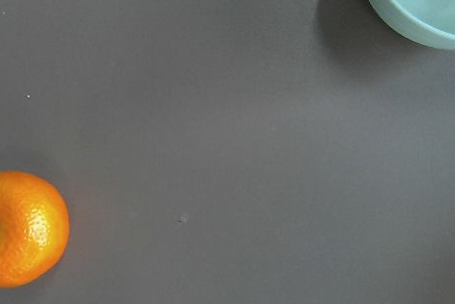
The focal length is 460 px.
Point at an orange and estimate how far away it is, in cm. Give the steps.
Pixel: (6, 234)
Opposite edges: (6, 171), (6, 286)
Size in pixels = 286 - 171 = 115 px
True size ≈ 6.8 cm
Depth = focal length * true size / size in pixels = 460 * 6.8 / 115 = 27.2 cm
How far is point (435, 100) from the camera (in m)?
0.325
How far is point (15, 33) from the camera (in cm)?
34.0
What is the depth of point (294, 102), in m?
0.327
